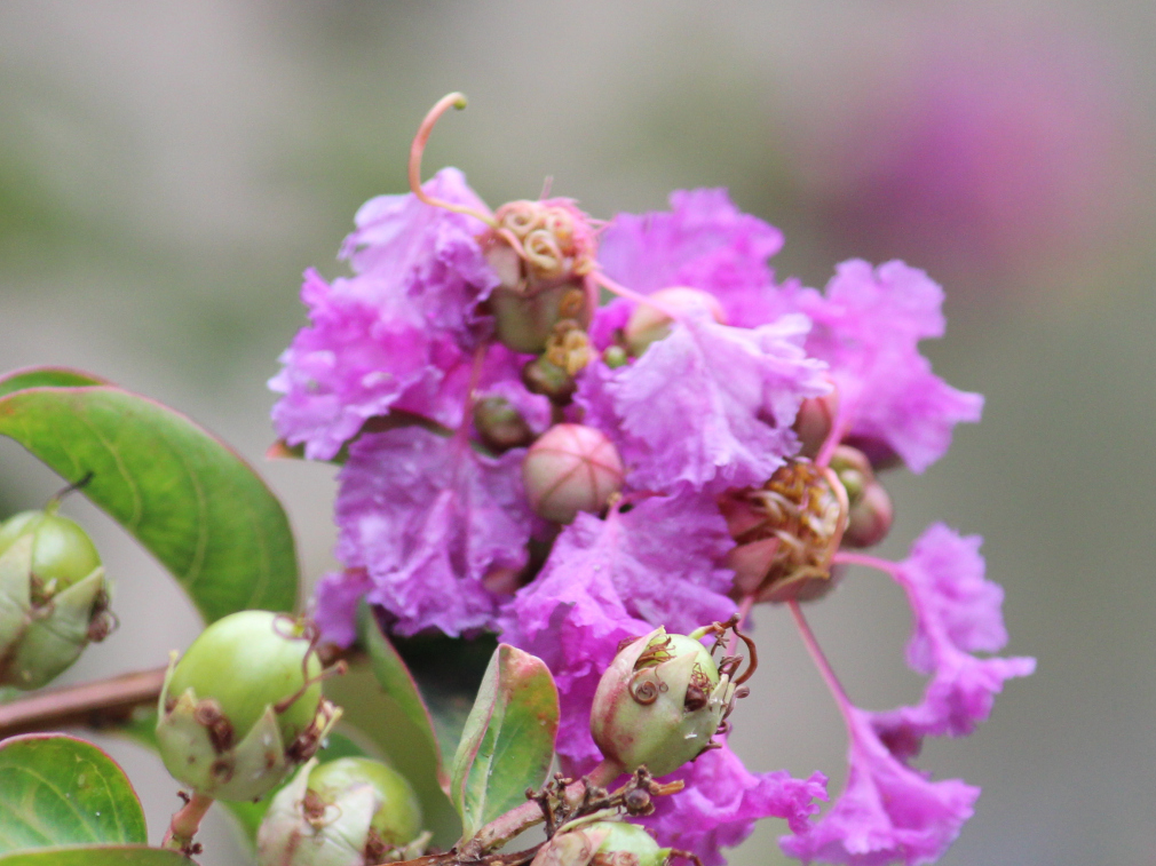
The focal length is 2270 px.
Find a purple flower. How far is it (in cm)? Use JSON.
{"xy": [386, 320], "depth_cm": 15.5}
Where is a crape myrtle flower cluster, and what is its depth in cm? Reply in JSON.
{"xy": [643, 479], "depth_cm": 15.3}
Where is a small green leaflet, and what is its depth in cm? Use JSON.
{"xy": [153, 483], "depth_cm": 16.4}
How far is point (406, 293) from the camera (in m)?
0.156
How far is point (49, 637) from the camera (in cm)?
15.1
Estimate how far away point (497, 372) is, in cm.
16.1
